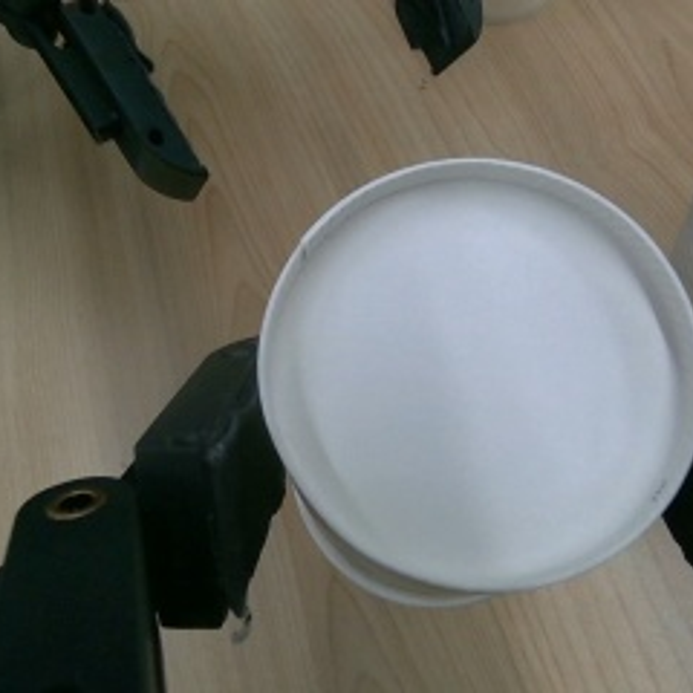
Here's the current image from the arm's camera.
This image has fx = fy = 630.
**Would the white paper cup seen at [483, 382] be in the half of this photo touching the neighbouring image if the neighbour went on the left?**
No

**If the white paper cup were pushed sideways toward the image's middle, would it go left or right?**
Left

